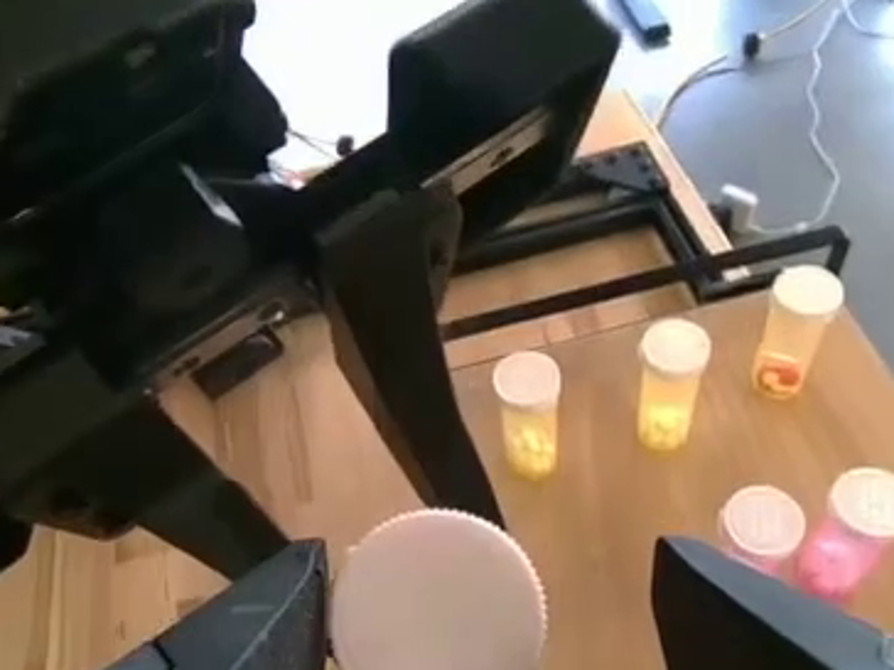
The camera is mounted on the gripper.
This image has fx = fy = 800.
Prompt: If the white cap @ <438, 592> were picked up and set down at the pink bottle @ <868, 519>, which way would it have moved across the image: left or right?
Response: Right

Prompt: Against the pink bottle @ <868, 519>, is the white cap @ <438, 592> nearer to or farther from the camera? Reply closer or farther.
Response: Closer

